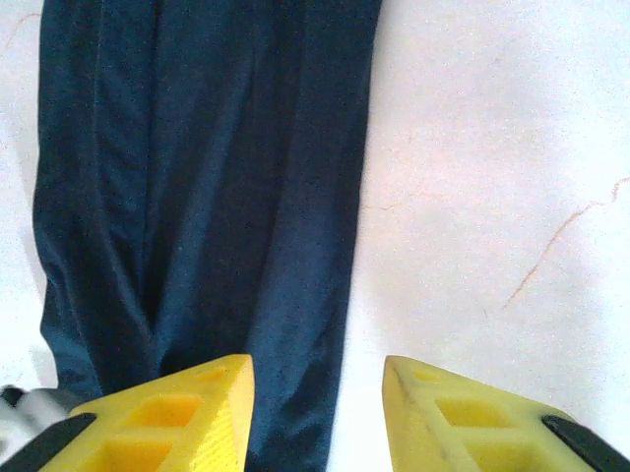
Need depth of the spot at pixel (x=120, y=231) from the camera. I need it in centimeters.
28.1 cm.
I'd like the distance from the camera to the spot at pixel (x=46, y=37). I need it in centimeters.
28.7 cm.
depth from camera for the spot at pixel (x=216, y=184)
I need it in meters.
0.260 m.
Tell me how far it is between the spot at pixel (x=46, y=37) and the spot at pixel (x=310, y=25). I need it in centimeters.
20.7 cm.
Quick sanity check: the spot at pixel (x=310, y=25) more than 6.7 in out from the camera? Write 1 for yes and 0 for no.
1
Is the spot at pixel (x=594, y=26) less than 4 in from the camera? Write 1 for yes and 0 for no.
0
